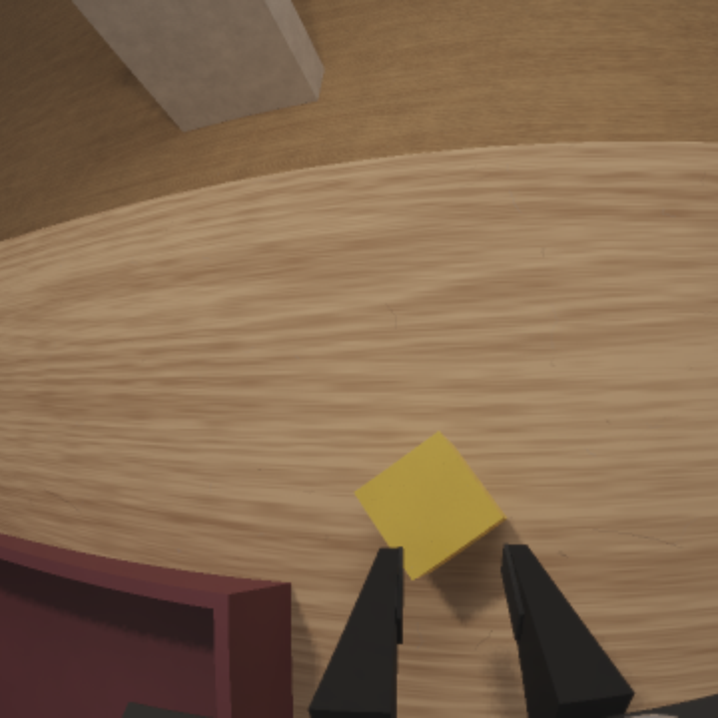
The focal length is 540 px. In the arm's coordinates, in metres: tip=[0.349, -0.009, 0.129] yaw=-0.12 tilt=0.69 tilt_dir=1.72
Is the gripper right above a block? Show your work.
Block: at (429, 505)
Spot straight below the gripper: (478, 547)
Gap right in the picture ≈ -0.012 m
Gap up in the picture ≈ 0.016 m
Picture right, in the arm's axes = (cos(yaw), sin(yaw)) = (cos(-0.12), sin(-0.12)) = (0.993, -0.120)
Picture up, in the arm's axes = (-sin(yaw), cos(yaw)) = (0.120, 0.993)
Move = gap right × picture right + gap up × picture up = -0.012 × (0.993, -0.120) + 0.016 × (0.120, 0.993) = (-0.010, 0.017) m
Goal = tip + move = (0.349, -0.009) + (-0.010, 0.017) = (0.339, 0.008) m
Distance to move = √((-0.010)² + 0.017²) = 0.01972 m
Lined up (within 0.02 m)? 0.01972 < 0.02, so yes
